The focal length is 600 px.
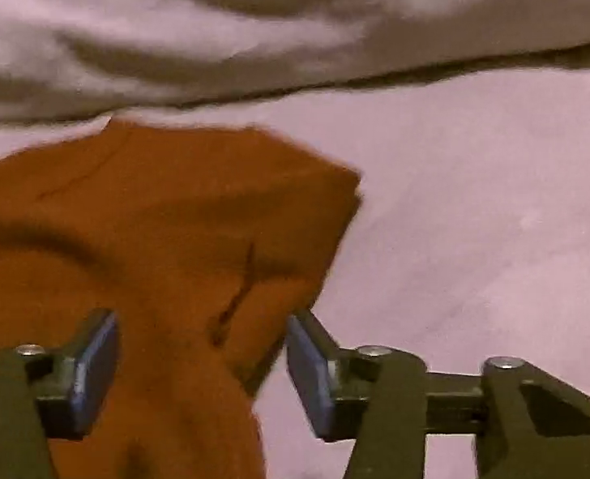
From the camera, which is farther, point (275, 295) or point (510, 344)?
point (275, 295)

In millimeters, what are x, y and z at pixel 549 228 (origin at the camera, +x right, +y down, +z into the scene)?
(127, -3, 282)

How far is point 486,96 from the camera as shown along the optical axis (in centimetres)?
37.3

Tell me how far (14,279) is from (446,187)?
8.87 inches

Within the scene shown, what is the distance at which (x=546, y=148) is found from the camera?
1.075 ft

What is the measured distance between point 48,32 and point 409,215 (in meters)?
0.304

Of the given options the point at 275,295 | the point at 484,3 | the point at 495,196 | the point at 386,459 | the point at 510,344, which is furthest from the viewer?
the point at 484,3

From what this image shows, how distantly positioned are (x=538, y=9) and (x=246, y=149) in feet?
0.744

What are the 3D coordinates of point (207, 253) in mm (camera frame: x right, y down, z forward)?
(-40, 6, 277)

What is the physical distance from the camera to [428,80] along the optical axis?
1.311ft

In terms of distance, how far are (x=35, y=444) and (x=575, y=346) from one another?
0.219m

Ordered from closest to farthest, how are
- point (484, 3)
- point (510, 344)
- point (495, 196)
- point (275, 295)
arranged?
point (510, 344), point (275, 295), point (495, 196), point (484, 3)

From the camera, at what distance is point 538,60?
39.7 centimetres

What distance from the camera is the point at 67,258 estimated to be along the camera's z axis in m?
0.281

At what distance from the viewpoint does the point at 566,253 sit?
26.9 centimetres

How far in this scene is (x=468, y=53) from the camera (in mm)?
395

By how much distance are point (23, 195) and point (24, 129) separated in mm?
120

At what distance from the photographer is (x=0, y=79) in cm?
42.4

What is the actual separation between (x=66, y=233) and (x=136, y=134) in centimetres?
11.9

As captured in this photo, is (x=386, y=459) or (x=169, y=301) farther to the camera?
(x=169, y=301)

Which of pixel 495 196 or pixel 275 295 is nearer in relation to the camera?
pixel 275 295

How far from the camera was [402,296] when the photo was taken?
0.875 ft

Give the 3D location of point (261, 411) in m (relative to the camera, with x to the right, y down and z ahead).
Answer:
(-0.012, 0.067, 0.230)
